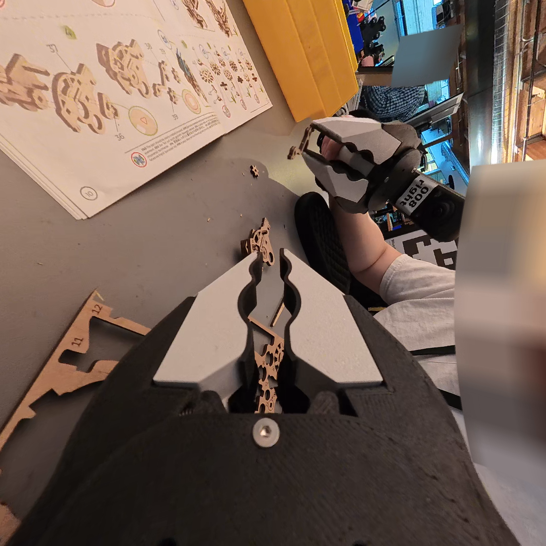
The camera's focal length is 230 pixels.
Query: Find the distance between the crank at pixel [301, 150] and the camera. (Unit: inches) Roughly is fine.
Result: Approximately 7 in
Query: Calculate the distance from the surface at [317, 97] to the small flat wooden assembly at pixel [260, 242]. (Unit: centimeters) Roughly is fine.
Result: Approximately 29 cm
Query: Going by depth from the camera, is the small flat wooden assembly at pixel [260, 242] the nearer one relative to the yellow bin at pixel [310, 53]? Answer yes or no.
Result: Yes
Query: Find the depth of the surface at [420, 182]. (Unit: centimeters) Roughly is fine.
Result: Approximately 26 cm
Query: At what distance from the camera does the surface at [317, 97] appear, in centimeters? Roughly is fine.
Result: Approximately 35 cm
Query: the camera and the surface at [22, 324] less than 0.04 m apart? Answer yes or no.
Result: No
